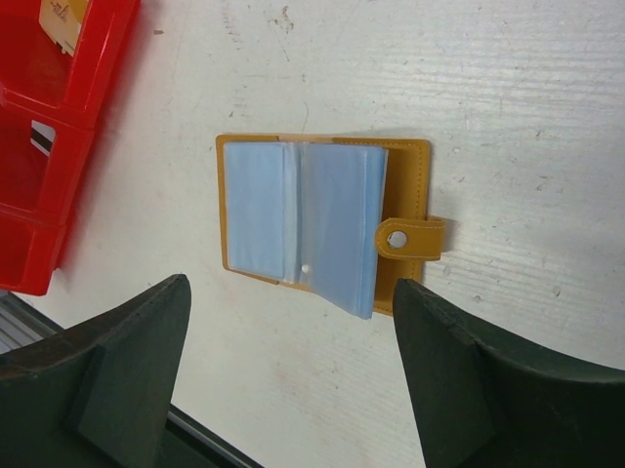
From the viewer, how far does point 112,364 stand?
8.6 centimetres

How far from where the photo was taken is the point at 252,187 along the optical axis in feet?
0.968

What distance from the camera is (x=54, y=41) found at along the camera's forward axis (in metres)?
0.400

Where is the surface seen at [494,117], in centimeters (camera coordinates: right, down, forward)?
(8.9, -5.7, 21.0)

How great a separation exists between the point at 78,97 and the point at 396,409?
1.118 ft

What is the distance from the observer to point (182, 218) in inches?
14.11

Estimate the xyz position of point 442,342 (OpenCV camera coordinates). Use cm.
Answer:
(3.1, 2.6, 10.1)

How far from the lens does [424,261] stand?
0.224 metres

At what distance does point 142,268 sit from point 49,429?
1.197 feet

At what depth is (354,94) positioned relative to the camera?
0.249 metres

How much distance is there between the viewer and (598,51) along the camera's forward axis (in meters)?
0.182

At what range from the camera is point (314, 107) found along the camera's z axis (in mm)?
265

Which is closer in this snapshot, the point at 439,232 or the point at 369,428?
the point at 439,232

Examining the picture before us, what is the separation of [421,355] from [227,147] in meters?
0.224

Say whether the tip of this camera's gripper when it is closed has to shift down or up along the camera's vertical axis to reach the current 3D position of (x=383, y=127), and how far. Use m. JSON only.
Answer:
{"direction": "up", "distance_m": 0.079}

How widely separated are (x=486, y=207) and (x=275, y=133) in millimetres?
143

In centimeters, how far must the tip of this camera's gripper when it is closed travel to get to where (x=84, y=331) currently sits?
7.2

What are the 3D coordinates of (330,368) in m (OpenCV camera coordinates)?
(0.013, 0.094, 0.298)

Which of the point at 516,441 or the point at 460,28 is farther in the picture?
the point at 460,28

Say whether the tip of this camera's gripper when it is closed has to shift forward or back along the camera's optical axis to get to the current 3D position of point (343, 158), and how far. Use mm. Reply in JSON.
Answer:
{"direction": "forward", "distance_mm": 88}

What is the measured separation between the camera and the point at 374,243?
21.6 centimetres

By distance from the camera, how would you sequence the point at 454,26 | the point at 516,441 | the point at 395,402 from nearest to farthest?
1. the point at 516,441
2. the point at 454,26
3. the point at 395,402

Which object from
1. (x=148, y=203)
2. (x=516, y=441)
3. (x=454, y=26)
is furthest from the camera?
(x=148, y=203)

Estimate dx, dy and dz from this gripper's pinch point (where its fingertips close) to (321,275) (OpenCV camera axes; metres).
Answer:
(0.014, 0.008, 0.119)

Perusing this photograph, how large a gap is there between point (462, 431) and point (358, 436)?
0.749 feet

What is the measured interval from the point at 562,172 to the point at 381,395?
17.2cm

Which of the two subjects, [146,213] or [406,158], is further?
[146,213]
